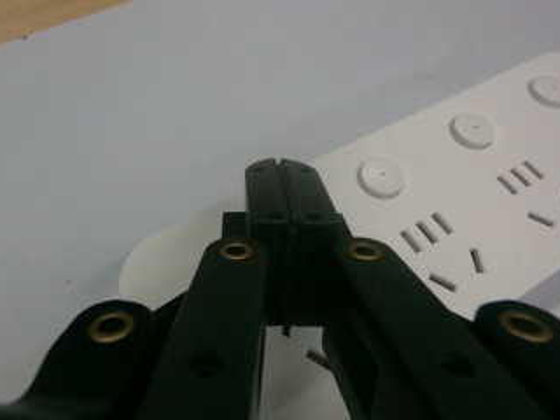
The point at (216, 338) vs the point at (114, 49): is the first one farther from the camera?
Nope

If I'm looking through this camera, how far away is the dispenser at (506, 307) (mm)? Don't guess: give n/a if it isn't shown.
n/a

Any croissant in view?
Nope

